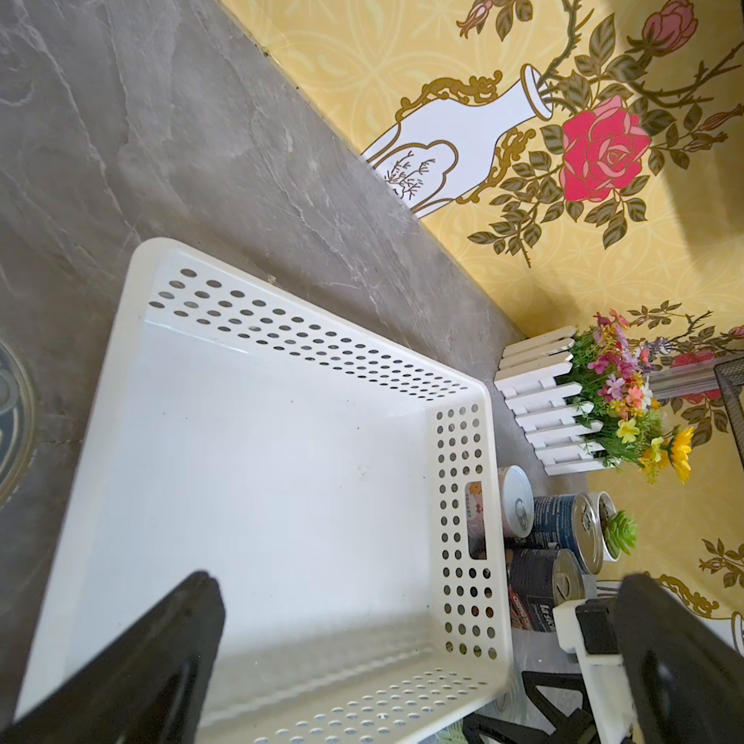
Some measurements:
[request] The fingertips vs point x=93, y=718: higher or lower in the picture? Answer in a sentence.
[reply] The fingertips are higher in the picture.
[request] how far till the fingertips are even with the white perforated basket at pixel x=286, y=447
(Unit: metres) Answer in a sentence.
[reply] The approach-axis offset between the TCP and the white perforated basket at pixel x=286, y=447 is 0.206 metres.
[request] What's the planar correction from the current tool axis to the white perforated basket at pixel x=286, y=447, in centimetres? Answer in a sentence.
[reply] The in-plane displacement from the gripper axis to the white perforated basket at pixel x=286, y=447 amounts to 10.1 centimetres left and 12.1 centimetres down.
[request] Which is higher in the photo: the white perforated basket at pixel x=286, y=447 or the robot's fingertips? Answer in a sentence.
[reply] In the photo, the white perforated basket at pixel x=286, y=447 appears higher than the robot's fingertips.
